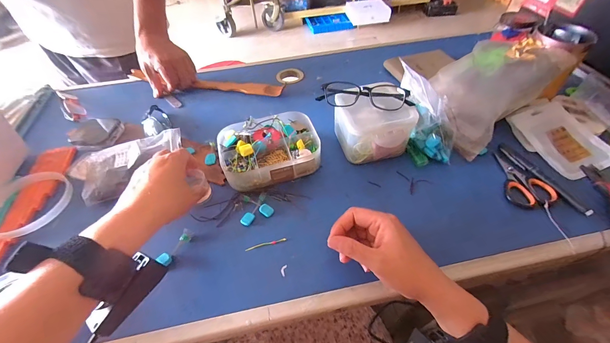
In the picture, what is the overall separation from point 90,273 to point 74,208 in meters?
0.26

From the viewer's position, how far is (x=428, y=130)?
0.40 metres

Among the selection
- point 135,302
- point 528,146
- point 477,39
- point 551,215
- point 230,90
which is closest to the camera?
point 135,302

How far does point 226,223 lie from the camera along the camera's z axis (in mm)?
375

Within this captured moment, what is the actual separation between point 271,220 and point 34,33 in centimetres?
85.6

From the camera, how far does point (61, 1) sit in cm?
59.8

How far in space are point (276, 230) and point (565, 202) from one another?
15.86 inches

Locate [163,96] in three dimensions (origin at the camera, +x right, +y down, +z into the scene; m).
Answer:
(-0.314, -0.166, 0.588)

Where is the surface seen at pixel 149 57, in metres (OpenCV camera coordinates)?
(-0.314, -0.230, 0.537)

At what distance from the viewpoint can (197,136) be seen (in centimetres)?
49.0

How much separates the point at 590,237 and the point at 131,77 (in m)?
0.89

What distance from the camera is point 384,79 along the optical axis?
58.1cm

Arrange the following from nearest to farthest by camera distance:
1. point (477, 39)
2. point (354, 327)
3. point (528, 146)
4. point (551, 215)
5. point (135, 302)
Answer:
point (135, 302) < point (551, 215) < point (528, 146) < point (354, 327) < point (477, 39)

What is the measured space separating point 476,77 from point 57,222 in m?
0.69

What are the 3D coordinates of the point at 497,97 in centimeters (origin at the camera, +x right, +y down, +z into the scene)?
(30.6, -11.8, 42.3)

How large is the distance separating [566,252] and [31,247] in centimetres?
54.1

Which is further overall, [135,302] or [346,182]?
[346,182]

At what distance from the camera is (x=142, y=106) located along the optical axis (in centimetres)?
56.2

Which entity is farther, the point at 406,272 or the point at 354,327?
the point at 354,327

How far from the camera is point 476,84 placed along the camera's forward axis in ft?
1.48

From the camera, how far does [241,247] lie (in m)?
0.35

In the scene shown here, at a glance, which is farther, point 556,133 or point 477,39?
point 477,39

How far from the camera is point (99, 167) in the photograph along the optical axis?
397 mm
